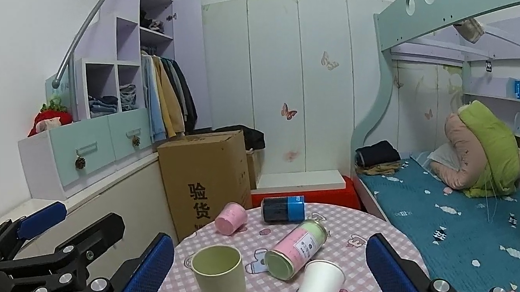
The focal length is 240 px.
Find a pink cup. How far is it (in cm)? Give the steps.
Pixel: (231, 217)
Endpoints: (218, 232), (243, 207)
Size in pixels = sqrt((243 - 218)^2 + (232 - 207)^2) = 35 px
Physical size ≈ 9.2 cm
Depth = focal length * physical size / size in pixels = 240 * 9.2 / 35 = 63.1 cm
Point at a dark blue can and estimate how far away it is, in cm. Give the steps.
Pixel: (283, 209)
Endpoints: (262, 212), (305, 209)
Size in pixels = sqrt((305 - 262)^2 + (212 - 209)^2) = 43 px
Physical size ≈ 11.0 cm
Depth = focal length * physical size / size in pixels = 240 * 11.0 / 43 = 61.4 cm
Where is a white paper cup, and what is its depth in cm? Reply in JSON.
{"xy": [318, 291], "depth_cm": 31.5}
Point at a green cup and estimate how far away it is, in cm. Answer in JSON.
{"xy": [220, 279], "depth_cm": 30.7}
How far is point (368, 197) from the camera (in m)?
1.416
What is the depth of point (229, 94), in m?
1.817
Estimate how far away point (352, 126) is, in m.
1.812
